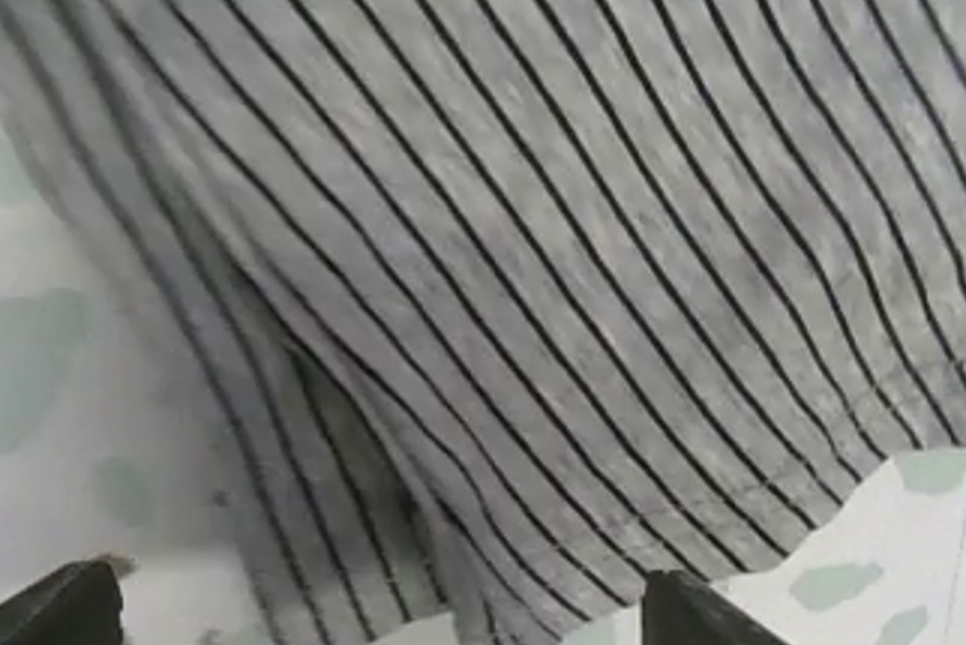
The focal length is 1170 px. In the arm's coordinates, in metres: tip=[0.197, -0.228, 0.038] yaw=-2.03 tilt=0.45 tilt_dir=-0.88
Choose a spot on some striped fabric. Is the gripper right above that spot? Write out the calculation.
Striped fabric: pixel (625, 106)
Spot straight below the gripper: (345, 482)
Error right in the picture ≈ 0.040 m
Error up in the picture ≈ 0.054 m
Picture right, in the arm's axes = (cos(yaw), sin(yaw)) = (cos(-2.03), sin(-2.03)) = (-0.443, -0.896)
Picture up, in the arm's axes = (-sin(yaw), cos(yaw)) = (0.896, -0.443)
Move = error right · picture right + error up · picture up = 0.040 · (-0.443, -0.896) + 0.054 · (0.896, -0.443) = (0.031, -0.060) m
Target = tip + move = (0.197, -0.228) + (0.031, -0.060) = (0.228, -0.288) m
Distance to move = √(0.031² + (-0.060)²) = 0.068 m
Lined up (within 0.02 m)? 0.068 ≥ 0.02, so no
